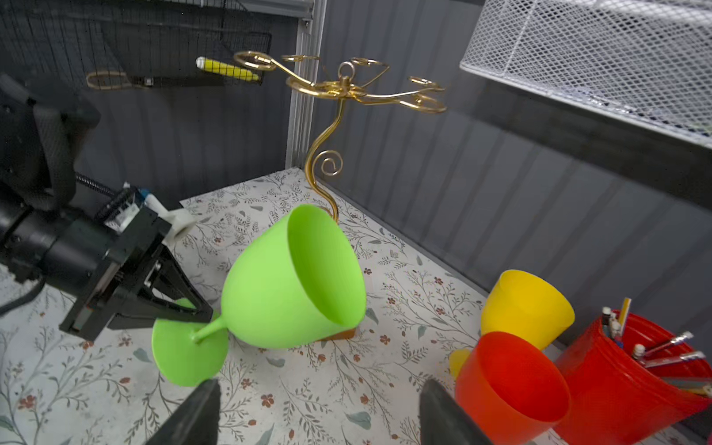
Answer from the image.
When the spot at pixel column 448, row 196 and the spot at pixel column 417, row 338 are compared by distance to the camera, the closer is the spot at pixel column 417, row 338.
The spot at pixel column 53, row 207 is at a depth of 194 millimeters.
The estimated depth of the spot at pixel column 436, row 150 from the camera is 641 millimeters.
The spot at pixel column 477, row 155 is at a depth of 594 millimeters.
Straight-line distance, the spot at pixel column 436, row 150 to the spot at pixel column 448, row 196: 94 millimeters.
